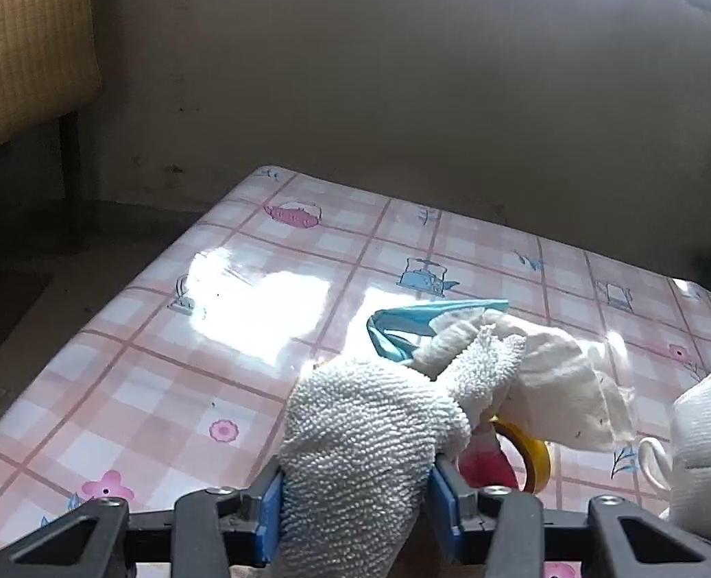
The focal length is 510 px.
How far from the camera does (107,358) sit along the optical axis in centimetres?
34.5

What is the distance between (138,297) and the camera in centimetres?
40.8

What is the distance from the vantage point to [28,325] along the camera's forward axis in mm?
965

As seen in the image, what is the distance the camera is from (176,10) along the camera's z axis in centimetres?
102.0

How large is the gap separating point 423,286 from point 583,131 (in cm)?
83.1

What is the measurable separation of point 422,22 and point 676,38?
1.969 ft

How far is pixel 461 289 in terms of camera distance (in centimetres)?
50.2

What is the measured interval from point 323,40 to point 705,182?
38.98 inches

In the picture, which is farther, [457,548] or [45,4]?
[45,4]

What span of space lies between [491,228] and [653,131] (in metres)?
0.744

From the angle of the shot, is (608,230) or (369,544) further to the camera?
(608,230)

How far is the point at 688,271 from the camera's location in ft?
3.960

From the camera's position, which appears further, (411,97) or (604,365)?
(411,97)

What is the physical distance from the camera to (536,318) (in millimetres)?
478

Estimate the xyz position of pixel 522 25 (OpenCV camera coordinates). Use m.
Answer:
(0.358, -0.590, 0.977)

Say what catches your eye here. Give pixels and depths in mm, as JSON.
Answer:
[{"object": "table", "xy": [142, 377], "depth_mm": 338}, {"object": "fluffy towel", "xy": [361, 452], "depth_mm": 124}]

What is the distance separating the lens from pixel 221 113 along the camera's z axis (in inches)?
45.38

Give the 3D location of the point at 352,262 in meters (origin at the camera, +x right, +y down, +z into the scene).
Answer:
(-0.003, -0.027, 0.511)
